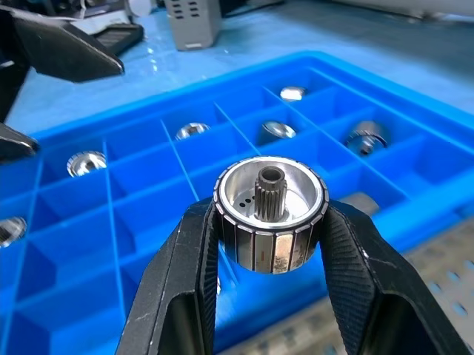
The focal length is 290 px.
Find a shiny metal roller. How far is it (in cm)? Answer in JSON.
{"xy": [272, 200], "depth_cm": 8.3}
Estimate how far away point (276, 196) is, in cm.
8.3
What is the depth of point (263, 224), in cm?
8.0
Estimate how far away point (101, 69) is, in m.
0.13
